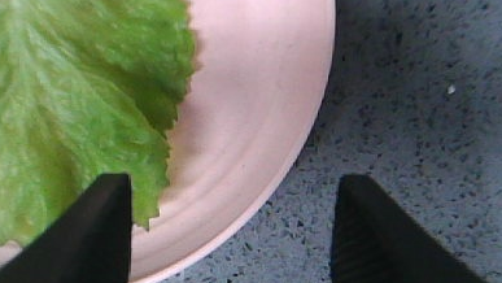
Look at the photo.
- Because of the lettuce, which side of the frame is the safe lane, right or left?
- Right.
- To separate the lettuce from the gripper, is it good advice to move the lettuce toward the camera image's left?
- Yes.
